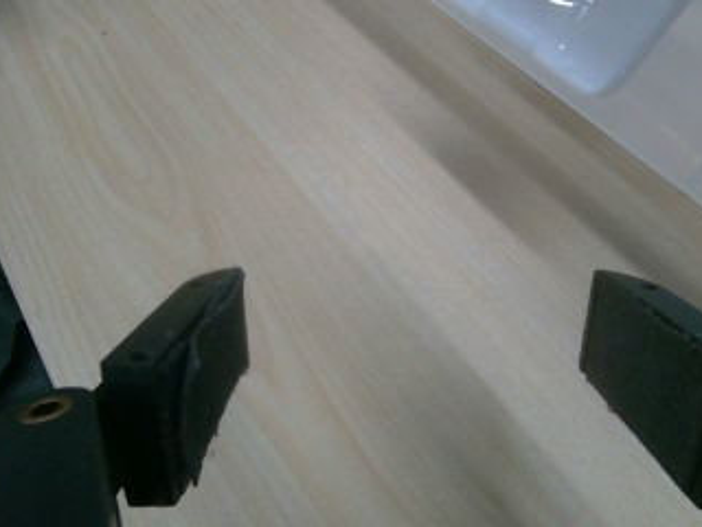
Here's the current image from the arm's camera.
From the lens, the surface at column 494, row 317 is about 154 millimetres away.
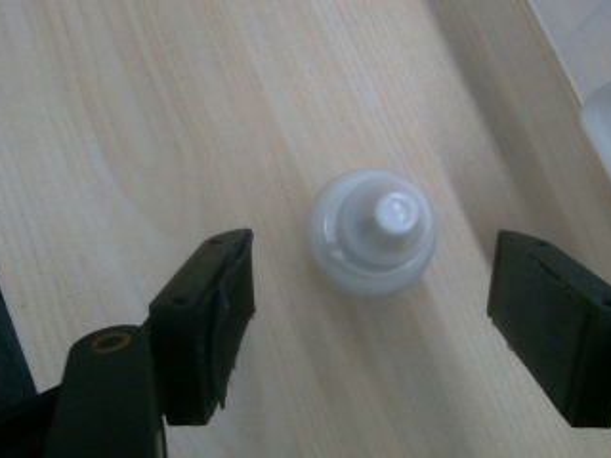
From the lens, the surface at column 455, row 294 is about 140 millimetres away.
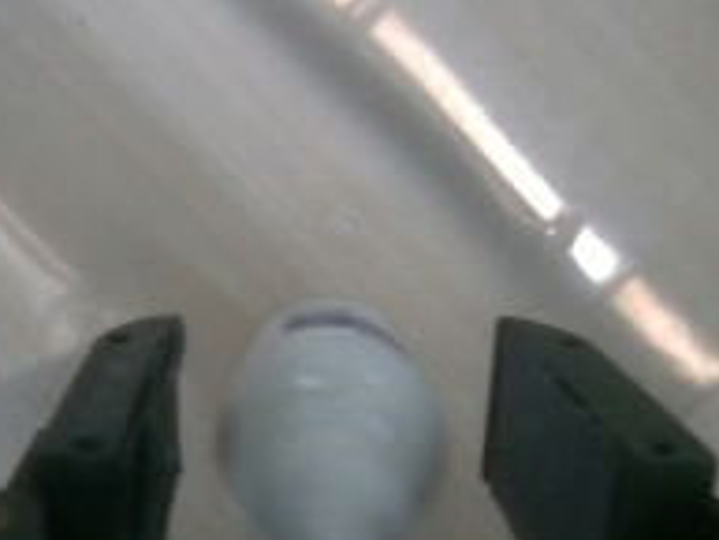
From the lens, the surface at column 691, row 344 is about 165 millimetres away.
